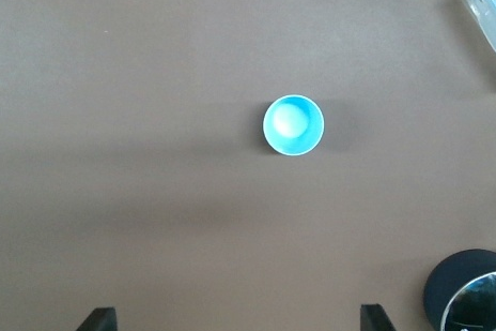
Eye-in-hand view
lateral correction for the bright cup near (294, 121):
Right.
forward distance from the fingertips along the gripper's axis to the bright cup near (294, 121):
0.438m.
EE vertical move in image to aim at the bright cup near (294, 121):
Up.
